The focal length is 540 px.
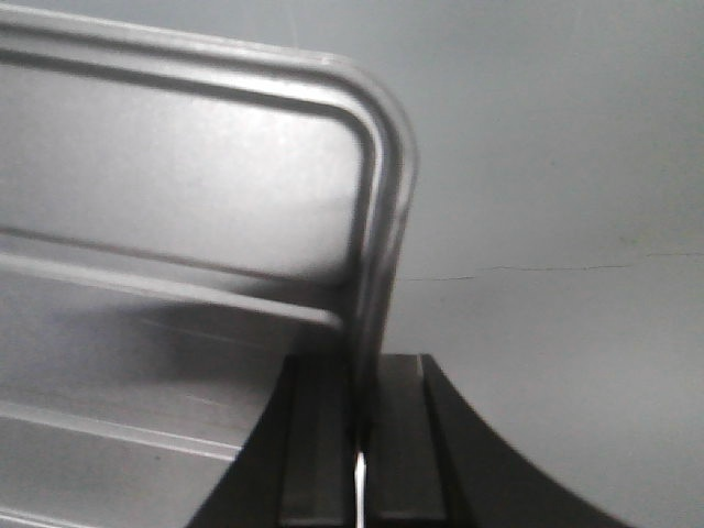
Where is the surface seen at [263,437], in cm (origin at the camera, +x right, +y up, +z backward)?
(-1.4, -3.0, -8.5)

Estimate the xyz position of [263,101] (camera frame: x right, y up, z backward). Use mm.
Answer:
(-18, 29, -111)

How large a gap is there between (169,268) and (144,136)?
30 mm

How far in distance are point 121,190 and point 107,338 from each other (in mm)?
36

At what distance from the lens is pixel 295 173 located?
116mm

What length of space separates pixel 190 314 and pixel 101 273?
22mm

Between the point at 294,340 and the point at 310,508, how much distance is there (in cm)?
5.5

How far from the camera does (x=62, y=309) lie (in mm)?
129

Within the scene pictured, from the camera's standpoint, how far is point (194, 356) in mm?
130

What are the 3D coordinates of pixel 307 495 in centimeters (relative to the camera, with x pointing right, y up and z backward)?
(-0.6, -3.4, -7.3)

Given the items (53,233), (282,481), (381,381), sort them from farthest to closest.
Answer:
(53,233)
(381,381)
(282,481)

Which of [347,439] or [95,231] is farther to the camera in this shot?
[95,231]

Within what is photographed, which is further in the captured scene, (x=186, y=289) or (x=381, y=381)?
(x=186, y=289)

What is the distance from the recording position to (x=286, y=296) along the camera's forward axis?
12.4 cm

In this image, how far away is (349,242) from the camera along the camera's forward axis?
0.121 m

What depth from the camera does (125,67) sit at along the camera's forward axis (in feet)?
0.359

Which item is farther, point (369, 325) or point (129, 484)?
point (129, 484)

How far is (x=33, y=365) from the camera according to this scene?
0.446 feet

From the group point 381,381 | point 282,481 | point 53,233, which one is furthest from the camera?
point 53,233

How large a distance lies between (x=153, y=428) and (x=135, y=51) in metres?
0.092

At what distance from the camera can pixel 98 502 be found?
15.2 centimetres

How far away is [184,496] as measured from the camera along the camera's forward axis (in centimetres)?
14.8

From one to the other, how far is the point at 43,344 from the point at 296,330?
0.207 feet
